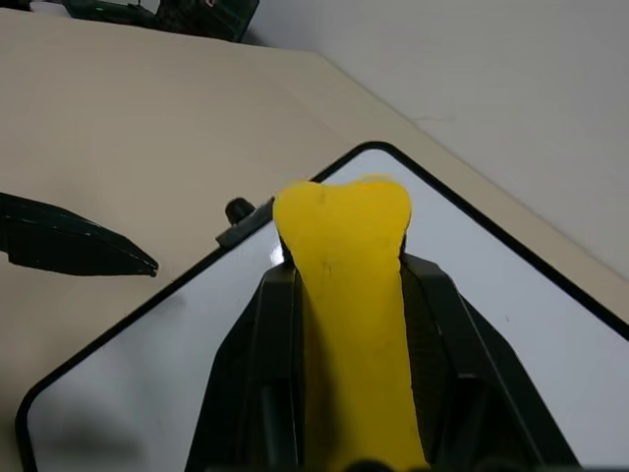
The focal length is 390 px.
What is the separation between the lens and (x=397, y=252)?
3.80 inches

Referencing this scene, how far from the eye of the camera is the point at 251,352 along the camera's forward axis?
0.07 metres

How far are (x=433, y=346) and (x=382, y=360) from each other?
0.88 inches

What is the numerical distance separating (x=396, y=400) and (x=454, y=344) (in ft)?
0.09

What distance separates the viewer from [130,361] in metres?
0.16

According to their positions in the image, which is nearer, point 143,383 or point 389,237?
point 389,237

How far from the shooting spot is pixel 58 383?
0.16 metres

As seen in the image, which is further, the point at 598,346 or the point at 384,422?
the point at 598,346

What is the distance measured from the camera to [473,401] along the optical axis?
63mm

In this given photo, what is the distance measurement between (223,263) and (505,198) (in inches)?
23.94

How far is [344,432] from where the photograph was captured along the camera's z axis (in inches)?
3.38

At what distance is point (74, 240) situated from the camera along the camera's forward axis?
0.14 meters

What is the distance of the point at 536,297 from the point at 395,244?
0.07m

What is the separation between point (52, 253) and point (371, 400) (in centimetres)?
13.0

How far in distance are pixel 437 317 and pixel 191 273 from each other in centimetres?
12.6

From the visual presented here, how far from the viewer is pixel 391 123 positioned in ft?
2.39

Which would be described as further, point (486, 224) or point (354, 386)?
point (486, 224)

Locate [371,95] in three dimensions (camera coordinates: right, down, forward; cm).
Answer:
(12.9, -29.2, 81.1)

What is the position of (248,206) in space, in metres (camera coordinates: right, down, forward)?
(-0.029, -0.014, 0.181)

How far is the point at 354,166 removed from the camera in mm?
178

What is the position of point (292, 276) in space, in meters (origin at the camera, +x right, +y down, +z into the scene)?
(-0.004, 0.010, 0.091)
